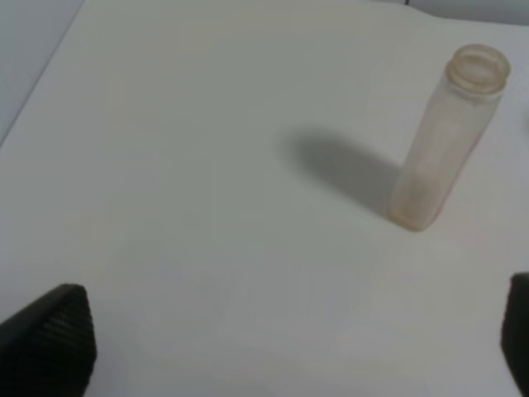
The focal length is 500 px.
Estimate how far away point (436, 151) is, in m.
0.328
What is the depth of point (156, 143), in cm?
42.9
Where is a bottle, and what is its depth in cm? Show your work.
Position in the image: (461, 107)
Edge pixels: (420, 123), (472, 149)
Apparent size = sqrt((472 - 420)**2 + (149 - 123)**2) = 58 px
Actual size ~ 3.6 cm
Distance from the camera = focal length * actual size / apparent size = 500 * 3.6 / 58 = 31.0 cm
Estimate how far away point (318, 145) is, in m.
0.432
